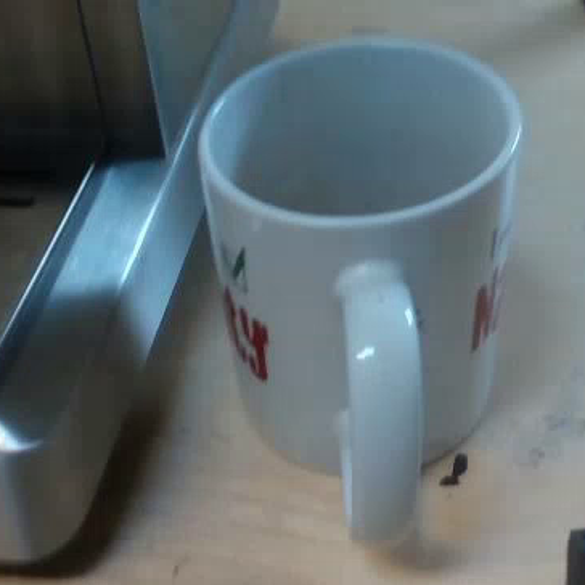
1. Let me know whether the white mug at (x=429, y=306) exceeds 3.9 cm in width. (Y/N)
Y
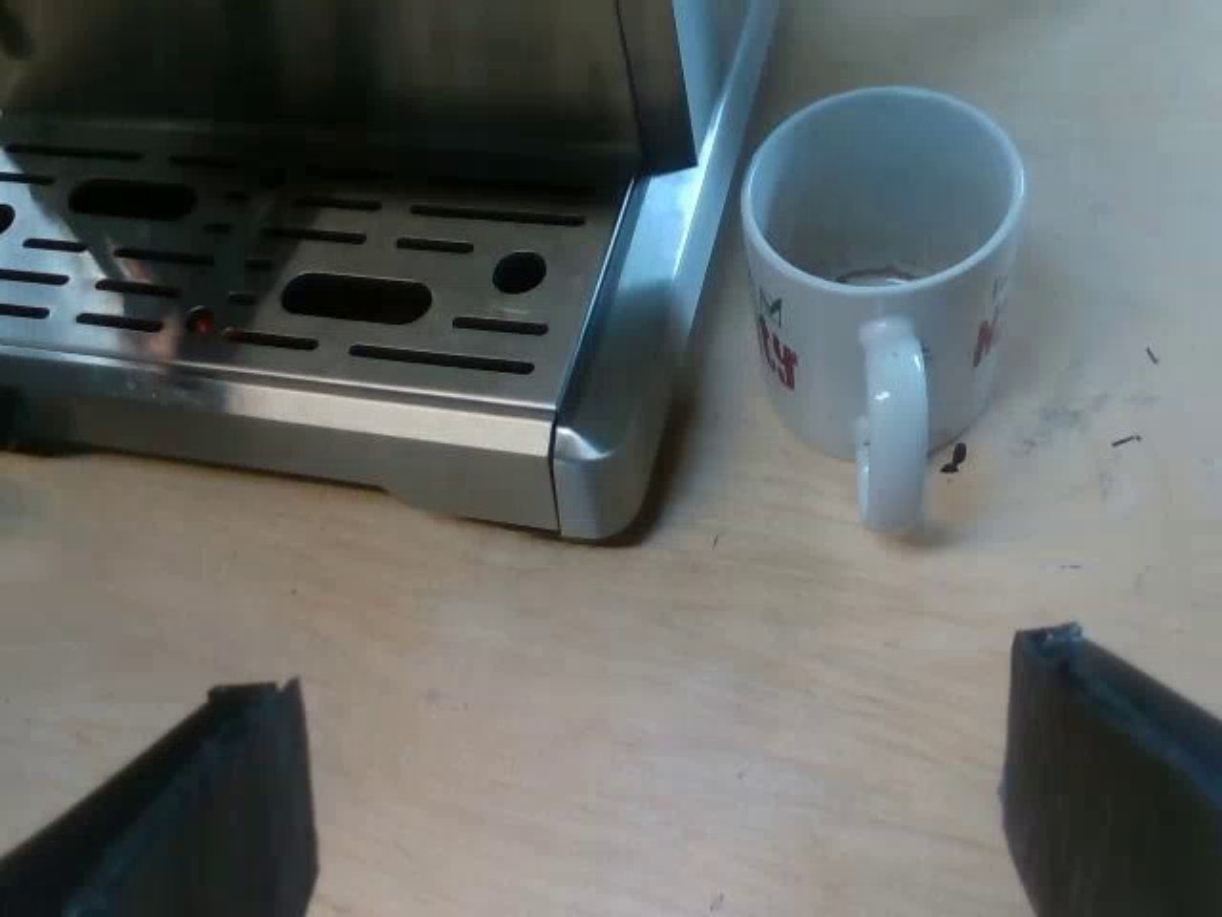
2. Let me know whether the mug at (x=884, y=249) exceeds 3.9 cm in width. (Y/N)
Y
